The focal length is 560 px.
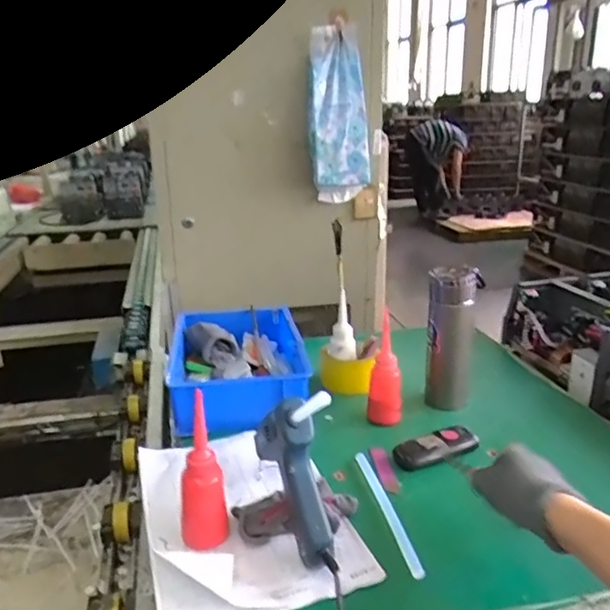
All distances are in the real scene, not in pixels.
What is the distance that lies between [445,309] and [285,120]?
1.151 meters

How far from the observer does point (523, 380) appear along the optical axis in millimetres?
898

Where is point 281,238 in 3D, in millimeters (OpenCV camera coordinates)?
(-79, -222, 1882)

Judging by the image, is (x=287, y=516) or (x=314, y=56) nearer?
(x=287, y=516)

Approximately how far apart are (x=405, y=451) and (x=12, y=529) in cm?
53.5

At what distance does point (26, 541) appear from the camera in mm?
732

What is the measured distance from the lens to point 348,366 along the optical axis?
88.5 cm

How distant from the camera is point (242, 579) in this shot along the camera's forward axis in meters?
0.543

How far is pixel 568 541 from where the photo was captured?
1.474 ft

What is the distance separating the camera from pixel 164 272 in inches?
71.05

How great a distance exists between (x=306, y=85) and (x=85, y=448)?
120.3 centimetres

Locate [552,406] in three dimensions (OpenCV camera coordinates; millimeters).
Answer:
(360, 148, 820)

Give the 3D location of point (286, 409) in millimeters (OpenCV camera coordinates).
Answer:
(-19, 107, 575)

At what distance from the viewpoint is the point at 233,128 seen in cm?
176.6

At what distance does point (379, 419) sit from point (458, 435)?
0.120m

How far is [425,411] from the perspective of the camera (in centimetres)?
85.8

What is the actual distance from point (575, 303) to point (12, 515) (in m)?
1.024

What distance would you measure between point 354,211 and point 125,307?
32.47 inches

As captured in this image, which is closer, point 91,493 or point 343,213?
point 91,493

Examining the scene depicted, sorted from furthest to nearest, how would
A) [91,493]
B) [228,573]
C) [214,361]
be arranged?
[214,361]
[91,493]
[228,573]

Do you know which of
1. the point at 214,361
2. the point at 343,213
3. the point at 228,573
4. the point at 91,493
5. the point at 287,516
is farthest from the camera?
the point at 343,213

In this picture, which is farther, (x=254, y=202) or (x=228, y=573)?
(x=254, y=202)

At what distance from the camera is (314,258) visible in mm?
1899
